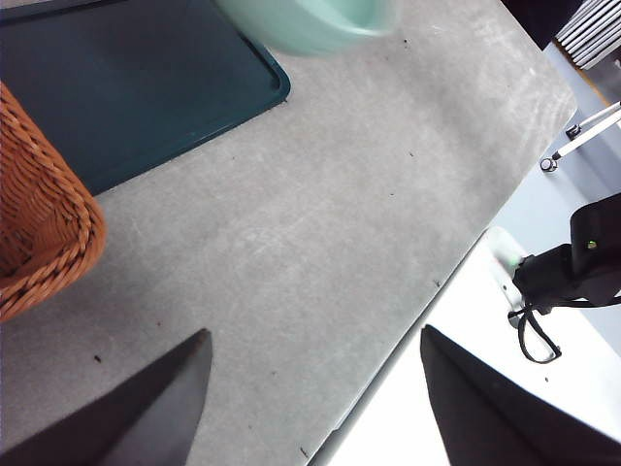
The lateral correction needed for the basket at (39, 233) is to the left.
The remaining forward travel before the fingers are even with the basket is 15.0 centimetres.
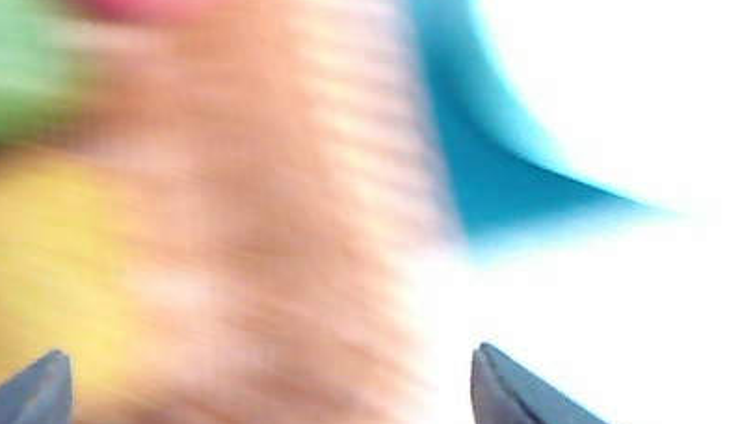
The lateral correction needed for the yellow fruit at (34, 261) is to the left.
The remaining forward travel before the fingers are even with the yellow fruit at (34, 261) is 8.6 centimetres.
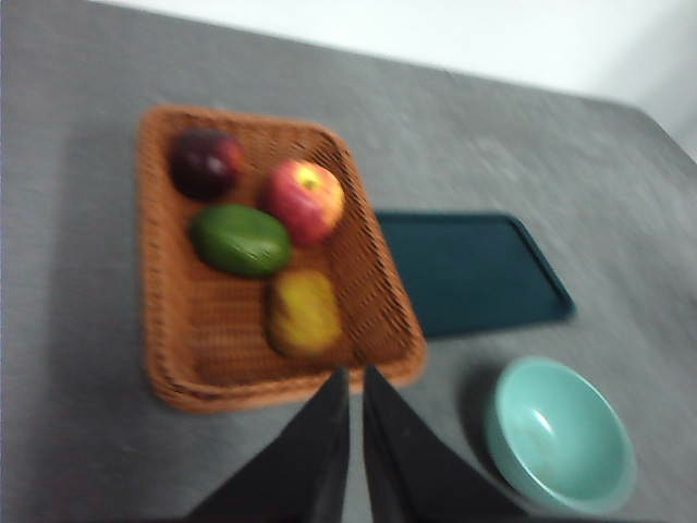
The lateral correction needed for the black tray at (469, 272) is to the right.
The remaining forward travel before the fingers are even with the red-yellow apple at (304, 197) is 30.6 centimetres.
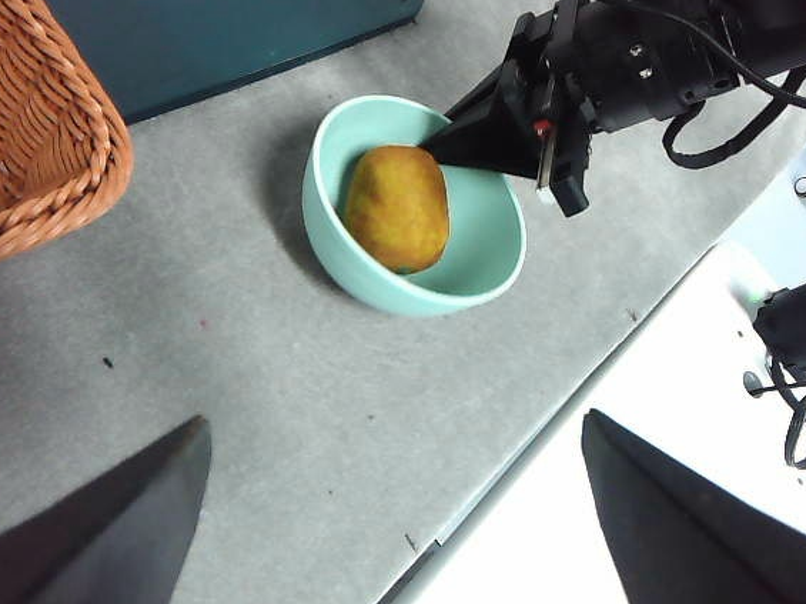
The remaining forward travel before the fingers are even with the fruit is 20.4 centimetres.
